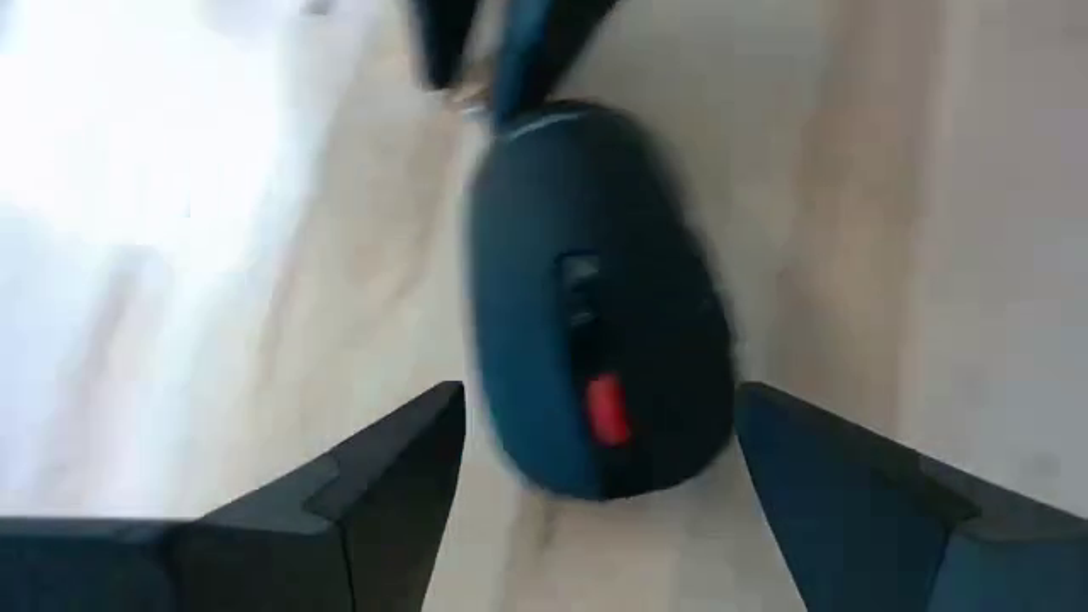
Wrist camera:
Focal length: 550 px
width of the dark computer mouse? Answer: About 2.2 in, judging by the image.
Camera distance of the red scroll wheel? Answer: The red scroll wheel sits about 4.8 in away.
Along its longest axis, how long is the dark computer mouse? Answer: My estimate is 3.7 in.
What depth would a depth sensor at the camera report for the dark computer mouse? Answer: 4.7 in from the camera.
